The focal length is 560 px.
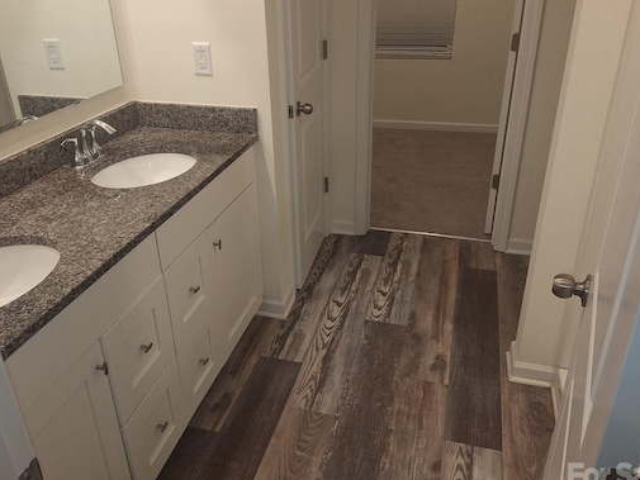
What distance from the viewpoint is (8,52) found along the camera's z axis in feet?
5.46

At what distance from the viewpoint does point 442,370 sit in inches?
88.2

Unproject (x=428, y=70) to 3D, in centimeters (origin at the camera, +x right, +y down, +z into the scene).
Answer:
(92, -144, 478)

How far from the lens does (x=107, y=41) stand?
2050 millimetres

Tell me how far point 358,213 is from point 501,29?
7.50 ft

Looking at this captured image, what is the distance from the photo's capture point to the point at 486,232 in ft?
10.7

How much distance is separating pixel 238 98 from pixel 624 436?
5.85ft

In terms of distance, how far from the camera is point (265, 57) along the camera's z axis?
202 centimetres

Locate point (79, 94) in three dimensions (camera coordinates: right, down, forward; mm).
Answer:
(-858, -519, 1948)

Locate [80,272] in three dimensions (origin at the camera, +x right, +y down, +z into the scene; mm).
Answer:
(-552, 76, 1265)

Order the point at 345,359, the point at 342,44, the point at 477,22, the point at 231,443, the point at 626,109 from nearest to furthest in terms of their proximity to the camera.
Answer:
the point at 626,109 < the point at 231,443 < the point at 345,359 < the point at 342,44 < the point at 477,22

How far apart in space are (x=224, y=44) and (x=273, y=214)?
70 centimetres

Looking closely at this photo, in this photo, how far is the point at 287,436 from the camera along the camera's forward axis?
1.94m

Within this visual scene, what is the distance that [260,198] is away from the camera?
7.57 feet

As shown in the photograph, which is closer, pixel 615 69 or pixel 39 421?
pixel 39 421

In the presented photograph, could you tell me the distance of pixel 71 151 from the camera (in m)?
1.91

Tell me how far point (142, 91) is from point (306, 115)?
2.39 ft

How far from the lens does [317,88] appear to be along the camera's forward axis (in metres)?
2.74

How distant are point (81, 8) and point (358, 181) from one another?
1.67 m

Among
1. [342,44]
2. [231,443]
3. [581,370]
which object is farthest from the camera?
[342,44]

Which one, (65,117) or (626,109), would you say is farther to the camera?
(65,117)

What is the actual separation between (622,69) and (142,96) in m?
1.68

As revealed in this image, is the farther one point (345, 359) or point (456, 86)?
point (456, 86)
